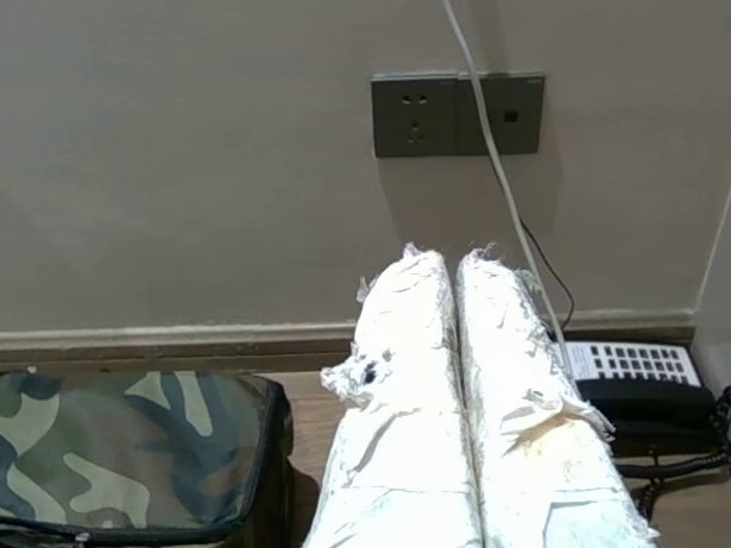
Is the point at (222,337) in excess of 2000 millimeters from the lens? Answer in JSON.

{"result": false}

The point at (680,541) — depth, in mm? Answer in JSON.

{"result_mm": 809}

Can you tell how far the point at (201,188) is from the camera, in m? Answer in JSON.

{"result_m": 0.885}

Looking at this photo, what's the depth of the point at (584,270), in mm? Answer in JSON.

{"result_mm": 957}

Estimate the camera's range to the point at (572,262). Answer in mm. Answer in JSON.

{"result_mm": 948}

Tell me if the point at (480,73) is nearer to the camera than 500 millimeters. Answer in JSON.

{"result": false}

